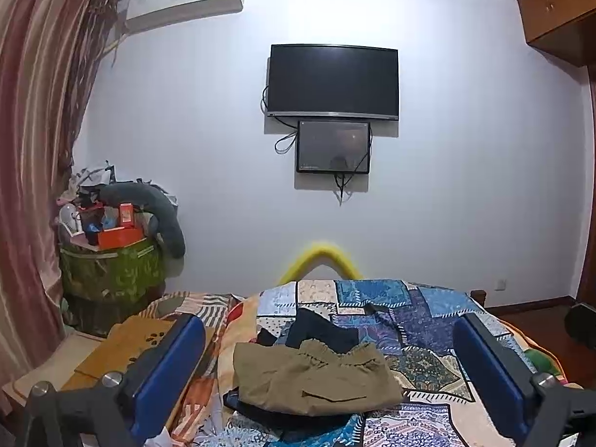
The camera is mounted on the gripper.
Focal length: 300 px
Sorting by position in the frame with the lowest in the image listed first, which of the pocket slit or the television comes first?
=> the pocket slit
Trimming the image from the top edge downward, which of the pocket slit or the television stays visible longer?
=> the pocket slit
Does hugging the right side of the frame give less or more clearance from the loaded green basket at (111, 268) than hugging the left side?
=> more
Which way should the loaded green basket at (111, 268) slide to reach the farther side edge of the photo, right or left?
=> right
